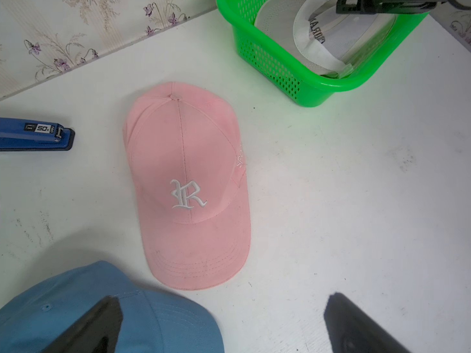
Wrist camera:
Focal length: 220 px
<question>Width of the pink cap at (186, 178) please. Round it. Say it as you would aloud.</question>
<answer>Seventeen centimetres.</answer>
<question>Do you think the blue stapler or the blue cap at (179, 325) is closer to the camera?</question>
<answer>The blue cap.</answer>
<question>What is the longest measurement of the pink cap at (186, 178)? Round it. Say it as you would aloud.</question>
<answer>Twenty-five centimetres.</answer>
